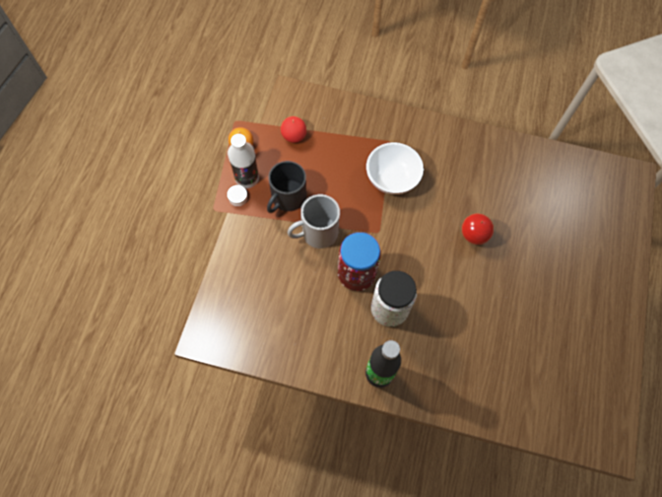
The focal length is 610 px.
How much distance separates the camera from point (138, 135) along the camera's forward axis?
2227 millimetres

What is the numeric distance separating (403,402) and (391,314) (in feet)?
0.634

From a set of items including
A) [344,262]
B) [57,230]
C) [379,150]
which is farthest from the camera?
[57,230]

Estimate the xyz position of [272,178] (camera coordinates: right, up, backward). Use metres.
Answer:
(-0.135, 0.159, -1.393)

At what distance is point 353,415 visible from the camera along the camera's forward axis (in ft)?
6.106

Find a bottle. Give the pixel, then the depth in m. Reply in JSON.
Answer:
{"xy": [243, 162], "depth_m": 1.339}

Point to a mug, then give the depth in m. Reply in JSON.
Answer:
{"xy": [287, 181], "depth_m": 1.449}

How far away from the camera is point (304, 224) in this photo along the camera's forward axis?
1307 millimetres

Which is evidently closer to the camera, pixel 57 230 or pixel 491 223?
pixel 491 223

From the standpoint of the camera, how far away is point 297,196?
1.370 m

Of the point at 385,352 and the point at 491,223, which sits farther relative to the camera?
the point at 491,223

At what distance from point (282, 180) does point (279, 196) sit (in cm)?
9.4

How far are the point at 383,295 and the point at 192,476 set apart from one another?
38.26 inches

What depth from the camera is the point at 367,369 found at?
48.02 inches

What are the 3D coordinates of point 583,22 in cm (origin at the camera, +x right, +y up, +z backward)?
(103.7, 92.7, -246.7)

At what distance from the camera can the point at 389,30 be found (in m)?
2.433

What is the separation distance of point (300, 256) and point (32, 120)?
4.685 ft

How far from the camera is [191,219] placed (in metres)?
2.103

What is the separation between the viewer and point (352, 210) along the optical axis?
1.428m

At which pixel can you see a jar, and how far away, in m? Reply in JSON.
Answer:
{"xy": [359, 261], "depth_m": 1.228}
